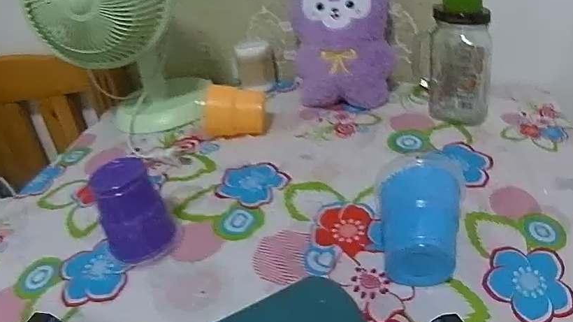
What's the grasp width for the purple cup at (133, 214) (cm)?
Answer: Somewhere near 5.9 cm.
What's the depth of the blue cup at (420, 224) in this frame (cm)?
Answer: I'd say 28.6 cm.
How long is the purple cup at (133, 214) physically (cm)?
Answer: around 9.5 cm
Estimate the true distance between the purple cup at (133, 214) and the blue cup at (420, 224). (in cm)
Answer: Close to 22.6 cm.
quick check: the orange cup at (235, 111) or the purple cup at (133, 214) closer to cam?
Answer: The purple cup sits closer.
